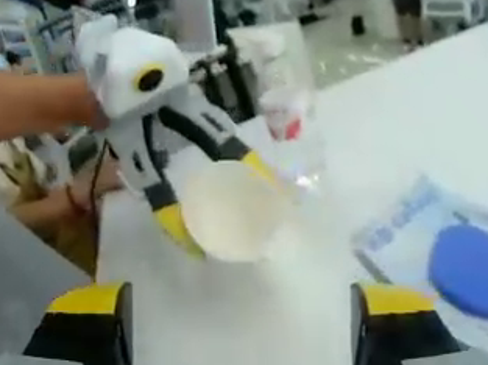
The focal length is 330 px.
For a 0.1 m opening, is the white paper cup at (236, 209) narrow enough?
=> yes
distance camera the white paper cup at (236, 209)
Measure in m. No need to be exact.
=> about 0.23 m
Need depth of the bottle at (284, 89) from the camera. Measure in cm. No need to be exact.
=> about 35 cm
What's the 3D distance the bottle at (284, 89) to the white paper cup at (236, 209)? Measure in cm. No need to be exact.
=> about 17 cm
